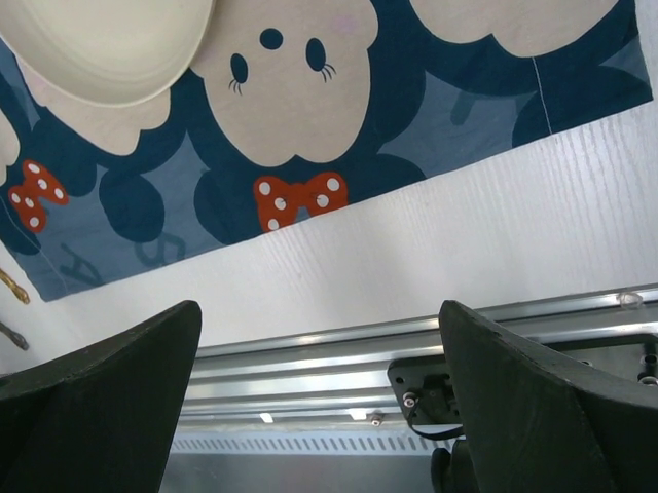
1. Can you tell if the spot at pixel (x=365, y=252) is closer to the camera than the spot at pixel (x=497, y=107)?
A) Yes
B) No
B) No
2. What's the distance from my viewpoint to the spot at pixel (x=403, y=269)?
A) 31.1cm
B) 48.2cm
A) 31.1cm
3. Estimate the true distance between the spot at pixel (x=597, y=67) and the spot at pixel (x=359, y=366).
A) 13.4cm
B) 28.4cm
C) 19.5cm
B) 28.4cm
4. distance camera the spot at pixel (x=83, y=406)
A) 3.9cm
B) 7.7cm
B) 7.7cm
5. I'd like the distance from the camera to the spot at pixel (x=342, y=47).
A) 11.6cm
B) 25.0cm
B) 25.0cm
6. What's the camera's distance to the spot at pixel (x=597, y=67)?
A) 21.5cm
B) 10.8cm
A) 21.5cm
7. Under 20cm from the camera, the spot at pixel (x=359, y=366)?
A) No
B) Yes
A) No
